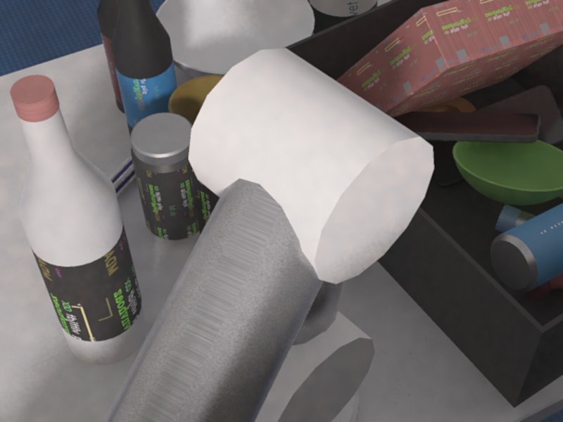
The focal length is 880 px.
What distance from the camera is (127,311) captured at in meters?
0.77

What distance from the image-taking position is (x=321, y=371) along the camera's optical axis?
62.6 cm

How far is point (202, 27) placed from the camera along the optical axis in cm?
110.4

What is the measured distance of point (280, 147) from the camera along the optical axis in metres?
0.52

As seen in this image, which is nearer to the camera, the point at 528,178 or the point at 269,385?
the point at 269,385

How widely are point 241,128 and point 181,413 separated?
17.3 cm

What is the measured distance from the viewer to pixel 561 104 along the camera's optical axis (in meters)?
0.99

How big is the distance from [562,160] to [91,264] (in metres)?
0.45

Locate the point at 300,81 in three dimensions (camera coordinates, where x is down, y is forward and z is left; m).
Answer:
(-0.080, 0.544, -0.012)

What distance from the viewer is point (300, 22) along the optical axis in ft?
3.51

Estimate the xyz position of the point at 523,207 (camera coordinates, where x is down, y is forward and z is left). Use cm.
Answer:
(-0.3, 91.1, -25.0)

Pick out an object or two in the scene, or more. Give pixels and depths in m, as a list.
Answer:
- bottle (77, 233): 0.665 m
- phone (472, 126): 0.865 m

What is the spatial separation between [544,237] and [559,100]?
1.007ft

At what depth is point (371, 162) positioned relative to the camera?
0.50 meters

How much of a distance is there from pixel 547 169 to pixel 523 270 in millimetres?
160

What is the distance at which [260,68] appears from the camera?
0.55m

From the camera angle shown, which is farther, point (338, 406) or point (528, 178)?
point (528, 178)

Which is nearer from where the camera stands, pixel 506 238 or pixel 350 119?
pixel 350 119
